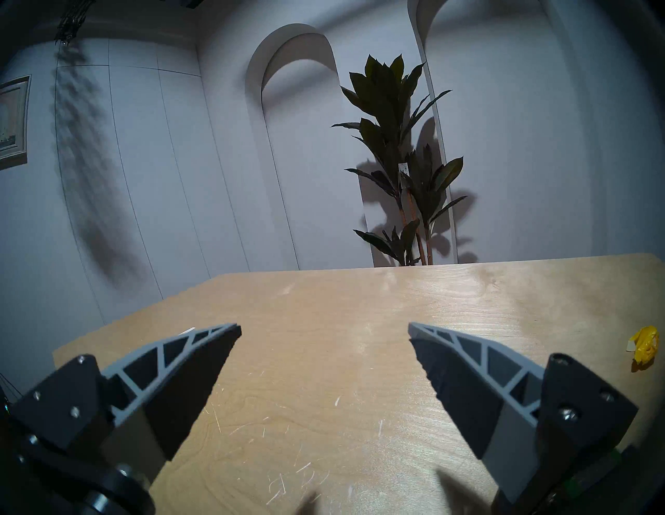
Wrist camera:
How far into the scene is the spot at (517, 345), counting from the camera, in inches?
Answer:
9.3 inches
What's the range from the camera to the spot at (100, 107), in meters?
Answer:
1.278 meters
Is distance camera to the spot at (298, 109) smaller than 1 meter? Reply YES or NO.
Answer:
NO
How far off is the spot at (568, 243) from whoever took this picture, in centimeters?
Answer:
119.1 centimeters
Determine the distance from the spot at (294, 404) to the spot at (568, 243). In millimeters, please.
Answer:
1690 millimeters
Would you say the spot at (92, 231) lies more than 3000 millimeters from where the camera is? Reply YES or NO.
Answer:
NO
